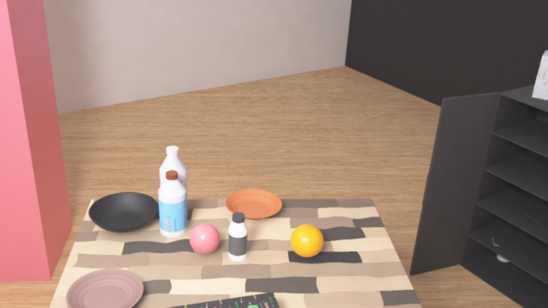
> distance camera the plate located at (254, 203)
[1] 0.7 m
[2] 3.5 m
[3] 1.6 m
[4] 7.5 m
3
> distance camera pixel (497, 274)
[1] 1.4 m
[2] 0.7 m
[3] 2.7 m
[4] 5.0 m
3
> distance camera pixel (101, 207)
[1] 1.5 m
[2] 6.9 m
[3] 14.7 m
[4] 3.2 m
1
> distance camera the bottle located at (172, 206)
[1] 0.8 m
[2] 1.4 m
[3] 2.4 m
[4] 4.3 m
2
> distance camera the ball located at (204, 238)
[1] 0.4 m
[2] 0.9 m
[3] 0.6 m
[4] 1.3 m
4
> distance camera the bowl located at (123, 211)
[1] 14.9 m
[2] 7.0 m
[3] 3.2 m
[4] 1.5 m
4
> Which of these is closer to the viewer: pixel (68, 216) or pixel (319, 251)?
[1] pixel (319, 251)
[2] pixel (68, 216)
1
> In the actual world, the bottle located at (172, 206) is how far from the plate located at (254, 203)?
[1] 0.3 m
[2] 0.2 m
1
